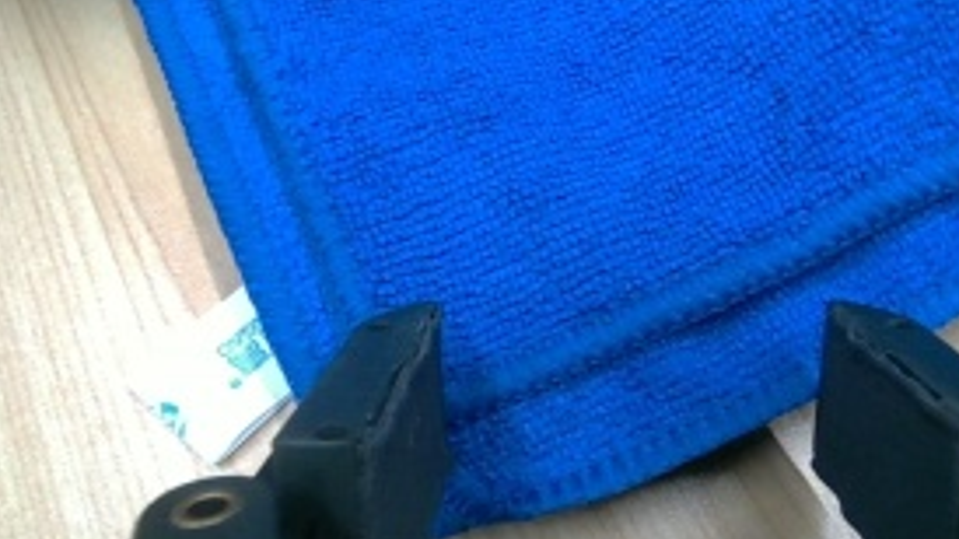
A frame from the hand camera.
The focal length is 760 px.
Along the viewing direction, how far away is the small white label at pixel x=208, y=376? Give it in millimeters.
The small white label at pixel x=208, y=376 sits about 116 millimeters away.
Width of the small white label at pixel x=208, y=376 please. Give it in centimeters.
The small white label at pixel x=208, y=376: about 1.8 centimeters.
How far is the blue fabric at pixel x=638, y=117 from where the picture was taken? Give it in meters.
Somewhere near 0.126 meters.
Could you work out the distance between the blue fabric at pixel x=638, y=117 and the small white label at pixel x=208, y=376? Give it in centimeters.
Estimated: 7.9 centimeters.
